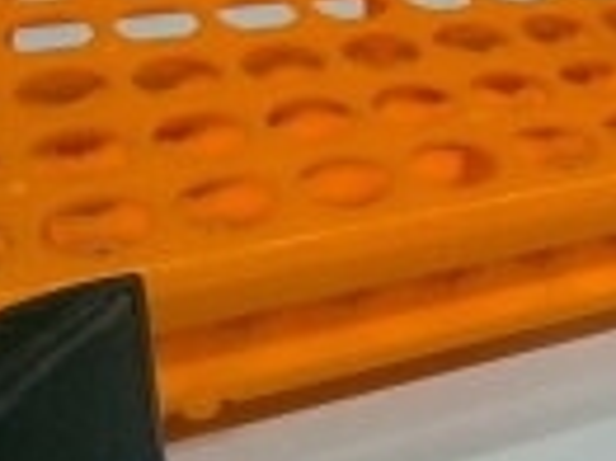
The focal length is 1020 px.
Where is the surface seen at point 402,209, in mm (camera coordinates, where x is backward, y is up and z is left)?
(-195, 4, -18)

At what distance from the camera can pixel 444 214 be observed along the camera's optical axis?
0.20m

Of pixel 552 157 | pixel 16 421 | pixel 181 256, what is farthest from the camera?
pixel 552 157

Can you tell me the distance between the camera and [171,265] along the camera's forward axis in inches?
7.35

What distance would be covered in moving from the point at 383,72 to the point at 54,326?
16.0 cm

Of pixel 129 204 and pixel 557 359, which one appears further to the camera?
pixel 557 359

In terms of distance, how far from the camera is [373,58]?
0.25 m

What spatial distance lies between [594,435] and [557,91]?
0.08 meters

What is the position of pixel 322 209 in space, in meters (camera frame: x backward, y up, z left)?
(-0.196, 0.004, -0.003)

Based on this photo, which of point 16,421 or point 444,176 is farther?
point 444,176

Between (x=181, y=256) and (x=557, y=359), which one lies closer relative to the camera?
(x=181, y=256)

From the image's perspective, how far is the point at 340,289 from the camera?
0.20 metres

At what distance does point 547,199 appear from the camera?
199mm

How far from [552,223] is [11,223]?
9.8cm

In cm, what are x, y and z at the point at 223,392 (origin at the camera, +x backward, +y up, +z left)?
(-20.5, -3.1, 1.5)

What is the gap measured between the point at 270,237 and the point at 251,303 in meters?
0.01

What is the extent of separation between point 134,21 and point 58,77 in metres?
0.04

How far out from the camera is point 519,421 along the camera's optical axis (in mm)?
215

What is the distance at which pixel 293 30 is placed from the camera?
24.6 cm

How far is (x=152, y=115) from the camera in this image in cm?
22.0

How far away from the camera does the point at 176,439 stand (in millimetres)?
217

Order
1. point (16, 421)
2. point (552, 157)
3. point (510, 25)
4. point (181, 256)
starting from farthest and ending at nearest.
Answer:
point (510, 25), point (552, 157), point (181, 256), point (16, 421)

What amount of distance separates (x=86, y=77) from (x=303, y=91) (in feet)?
0.15
